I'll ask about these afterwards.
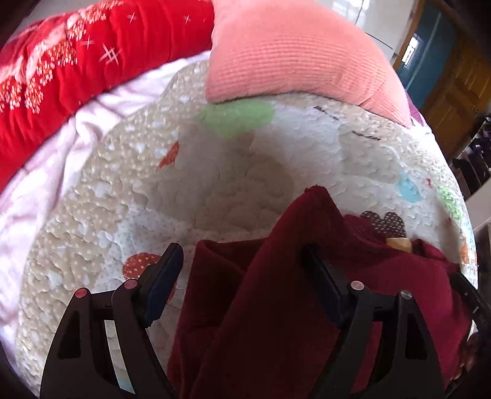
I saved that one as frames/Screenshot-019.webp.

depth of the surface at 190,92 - 21.9 centimeters
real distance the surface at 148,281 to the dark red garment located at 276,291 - 6.4 centimeters
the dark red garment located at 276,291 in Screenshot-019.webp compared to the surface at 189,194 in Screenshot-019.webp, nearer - the dark red garment located at 276,291 in Screenshot-019.webp
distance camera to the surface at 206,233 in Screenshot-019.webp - 13.6 centimeters
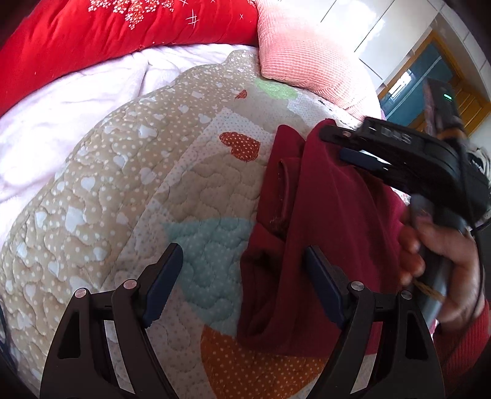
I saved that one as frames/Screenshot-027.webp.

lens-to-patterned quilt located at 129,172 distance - 12.5 centimeters
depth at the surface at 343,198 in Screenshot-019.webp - 16.6 centimeters
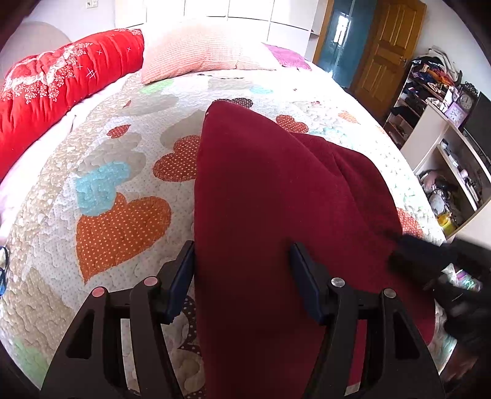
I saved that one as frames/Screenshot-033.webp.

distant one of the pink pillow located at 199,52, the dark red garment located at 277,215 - the pink pillow
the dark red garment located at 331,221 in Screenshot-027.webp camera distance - 12.6 centimeters
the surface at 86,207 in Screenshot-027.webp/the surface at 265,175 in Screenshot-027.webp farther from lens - the surface at 265,175 in Screenshot-027.webp
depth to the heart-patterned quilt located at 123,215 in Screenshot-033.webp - 16.6 centimeters
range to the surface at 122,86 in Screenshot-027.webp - 17.3 centimeters
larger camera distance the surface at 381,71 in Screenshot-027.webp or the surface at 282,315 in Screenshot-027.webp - the surface at 381,71 in Screenshot-027.webp
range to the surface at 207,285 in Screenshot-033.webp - 9.8 centimeters
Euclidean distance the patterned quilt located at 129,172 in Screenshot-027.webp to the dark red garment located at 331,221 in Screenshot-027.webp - 15.5 centimeters
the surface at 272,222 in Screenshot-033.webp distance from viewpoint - 11.5 centimeters
